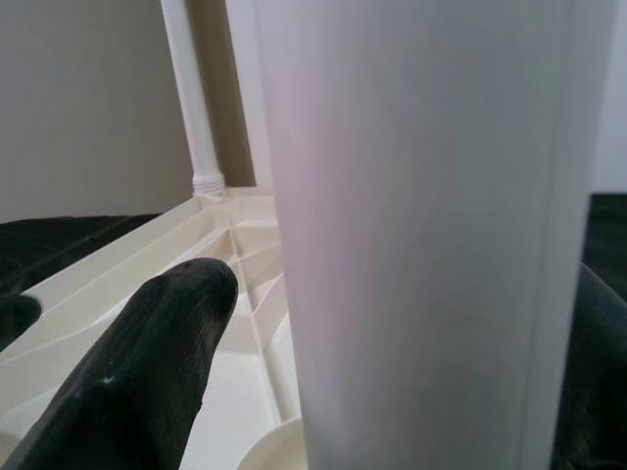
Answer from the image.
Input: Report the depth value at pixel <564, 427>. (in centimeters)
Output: 6.7
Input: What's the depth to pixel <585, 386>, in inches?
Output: 2.5
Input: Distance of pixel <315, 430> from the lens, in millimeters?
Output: 72
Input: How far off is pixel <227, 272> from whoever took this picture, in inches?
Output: 3.6
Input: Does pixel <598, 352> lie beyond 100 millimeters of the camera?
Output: no
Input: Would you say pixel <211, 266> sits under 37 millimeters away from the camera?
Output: no
